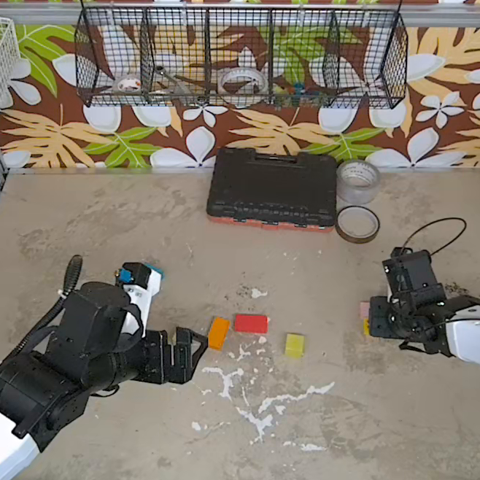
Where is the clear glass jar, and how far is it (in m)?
(356, 181), 1.202 m
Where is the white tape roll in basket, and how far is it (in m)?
(235, 79), 0.998 m
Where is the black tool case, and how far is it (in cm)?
(248, 187), 114.9 cm
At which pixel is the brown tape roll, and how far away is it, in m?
(354, 224), 1.120 m
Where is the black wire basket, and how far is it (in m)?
(164, 46), 0.991 m
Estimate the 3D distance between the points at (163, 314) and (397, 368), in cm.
43.0
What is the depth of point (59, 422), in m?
0.519
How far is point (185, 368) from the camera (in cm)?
65.1
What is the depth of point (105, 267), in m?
1.067
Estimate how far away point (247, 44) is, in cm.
98.0
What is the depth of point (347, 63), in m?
1.023
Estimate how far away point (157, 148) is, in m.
1.223
